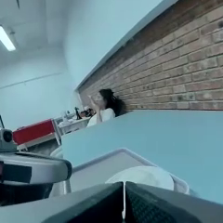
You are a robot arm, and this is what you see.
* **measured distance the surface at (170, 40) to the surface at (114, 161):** 2.8 ft
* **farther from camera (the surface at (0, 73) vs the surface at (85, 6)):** The surface at (0, 73)
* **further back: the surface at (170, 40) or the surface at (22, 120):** The surface at (22, 120)
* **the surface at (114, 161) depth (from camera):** 1.5 ft
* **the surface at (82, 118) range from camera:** 6.8 ft
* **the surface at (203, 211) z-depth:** 0.2 ft
